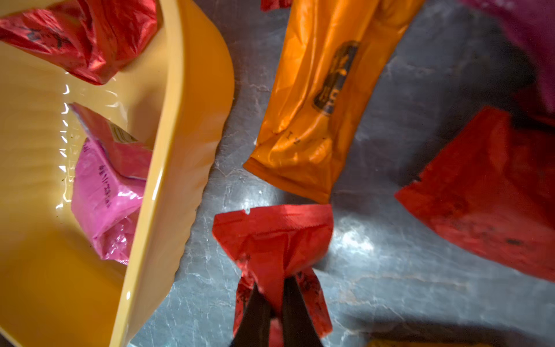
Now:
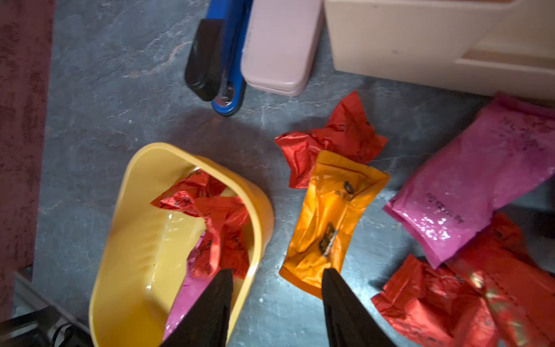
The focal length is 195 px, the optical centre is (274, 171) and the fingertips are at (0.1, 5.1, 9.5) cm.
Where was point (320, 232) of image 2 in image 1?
[317, 78]
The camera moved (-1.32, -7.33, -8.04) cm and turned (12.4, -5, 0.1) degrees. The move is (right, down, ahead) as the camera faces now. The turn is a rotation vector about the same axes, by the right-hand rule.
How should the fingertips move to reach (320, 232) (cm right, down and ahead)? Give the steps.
Same point in image 1: (317, 78)
Lens distortion: small
Without the rotation = (317, 78) rotated by (-12.4, 5, -0.1) degrees = (331, 124)
Parallax in y = 124 - 232 = -108 px
Pixels from centre = 124 - 171 = -47 px
Depth = (focal length · move down - pixels from centre · move ahead) / parallax = (195 · (-7.33) - (-47) · (-8.04)) / (-108) = (-1429.35 - 377.88) / (-108) = -1807.23 / (-108) = 16.7 cm
Right of the camera ≈ 4.0 cm
Down from the camera ≈ 4.9 cm
From the fingertips = (right, down, depth) - fingertips = (4.0, 4.9, 16.7) - (0.1, 5.1, 9.5) = (3.9, -0.2, 7.2) cm
Is that point where the fingertips would close? no
